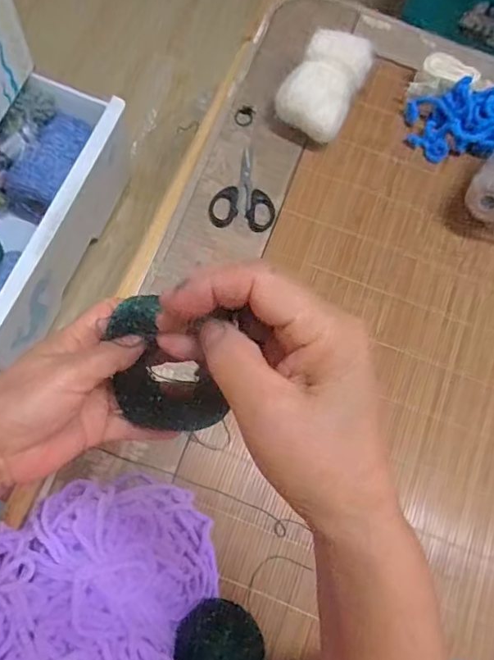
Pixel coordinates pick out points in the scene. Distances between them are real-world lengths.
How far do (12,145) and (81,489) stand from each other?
0.819 metres

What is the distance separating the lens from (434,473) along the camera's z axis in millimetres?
556

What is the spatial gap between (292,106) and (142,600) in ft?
1.821

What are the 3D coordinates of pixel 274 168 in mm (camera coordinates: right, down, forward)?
(31, -197, 664)

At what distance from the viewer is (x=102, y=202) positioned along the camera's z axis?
116.7 cm

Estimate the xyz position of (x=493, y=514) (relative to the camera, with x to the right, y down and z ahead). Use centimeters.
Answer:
(26.0, 19.7, 54.9)

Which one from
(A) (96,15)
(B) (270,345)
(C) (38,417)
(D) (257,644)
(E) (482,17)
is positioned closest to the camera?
(B) (270,345)

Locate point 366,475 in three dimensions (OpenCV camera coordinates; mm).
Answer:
(46, 57, 199)

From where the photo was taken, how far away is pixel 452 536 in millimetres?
536

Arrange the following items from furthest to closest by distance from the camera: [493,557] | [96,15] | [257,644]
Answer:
[96,15] → [493,557] → [257,644]

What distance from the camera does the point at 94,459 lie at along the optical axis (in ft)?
1.687

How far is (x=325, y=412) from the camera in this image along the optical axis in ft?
0.656

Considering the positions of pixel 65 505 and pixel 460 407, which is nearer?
pixel 65 505

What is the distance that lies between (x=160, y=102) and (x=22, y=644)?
1291 millimetres

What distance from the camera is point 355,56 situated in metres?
0.656

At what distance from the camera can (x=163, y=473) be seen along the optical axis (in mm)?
520

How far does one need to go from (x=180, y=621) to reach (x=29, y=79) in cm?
102.9

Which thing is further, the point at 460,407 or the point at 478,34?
the point at 478,34

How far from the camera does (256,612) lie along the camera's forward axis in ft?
1.561

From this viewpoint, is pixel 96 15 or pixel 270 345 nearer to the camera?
pixel 270 345

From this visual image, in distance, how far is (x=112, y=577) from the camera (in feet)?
1.310

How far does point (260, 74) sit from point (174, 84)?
763 mm

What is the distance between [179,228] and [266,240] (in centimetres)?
10.7
